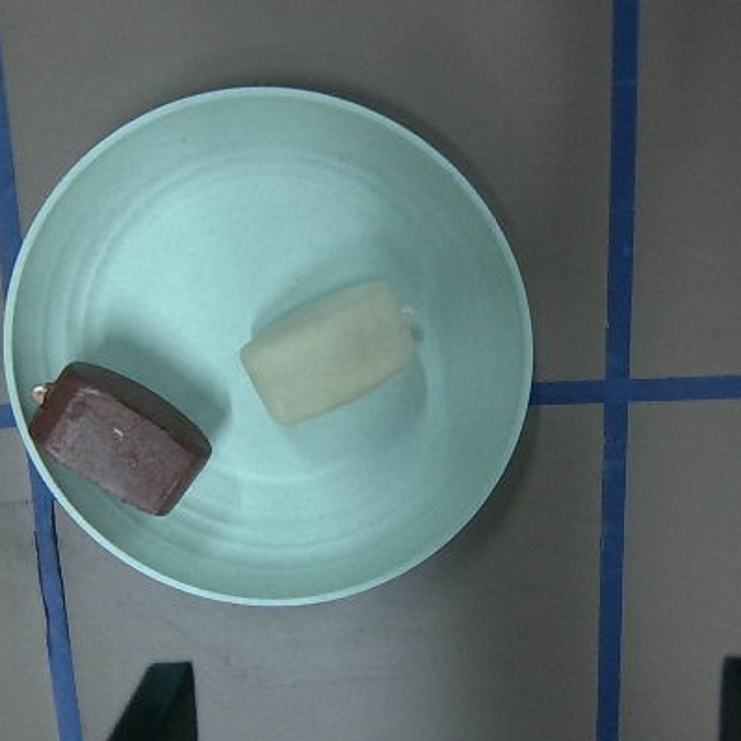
Robot self-check: advance 100 millimeters in gripper direction; still short of the green plate at pixel (234, 205)?

yep

Left of the end effector or right of it, where's the green plate at pixel (234, 205)?

left

